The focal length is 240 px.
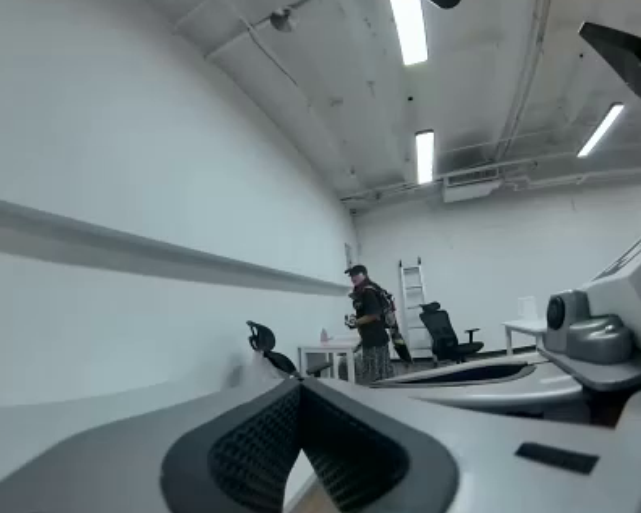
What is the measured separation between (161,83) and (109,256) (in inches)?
39.98

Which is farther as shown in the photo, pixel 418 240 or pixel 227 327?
pixel 418 240

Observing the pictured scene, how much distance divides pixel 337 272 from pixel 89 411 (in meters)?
2.863

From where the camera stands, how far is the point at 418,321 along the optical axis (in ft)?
12.046

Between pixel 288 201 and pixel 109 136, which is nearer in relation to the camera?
pixel 109 136

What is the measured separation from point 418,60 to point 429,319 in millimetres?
2711

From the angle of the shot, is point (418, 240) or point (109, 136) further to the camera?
point (418, 240)

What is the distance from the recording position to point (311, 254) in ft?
8.390

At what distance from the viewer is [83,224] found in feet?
2.291

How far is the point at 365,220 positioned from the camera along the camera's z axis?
4.357 m

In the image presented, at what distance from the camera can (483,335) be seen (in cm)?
337.3

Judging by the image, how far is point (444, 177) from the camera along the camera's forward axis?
340.2 centimetres

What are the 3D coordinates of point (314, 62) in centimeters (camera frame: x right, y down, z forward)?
(-2.0, -171.1, 182.8)

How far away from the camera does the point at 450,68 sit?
1.937 meters

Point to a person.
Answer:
(371, 317)

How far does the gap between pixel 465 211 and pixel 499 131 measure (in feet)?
4.557

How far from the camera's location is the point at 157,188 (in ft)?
3.352

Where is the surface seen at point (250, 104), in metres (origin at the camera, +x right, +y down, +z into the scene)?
(-0.602, -1.359, 1.911)
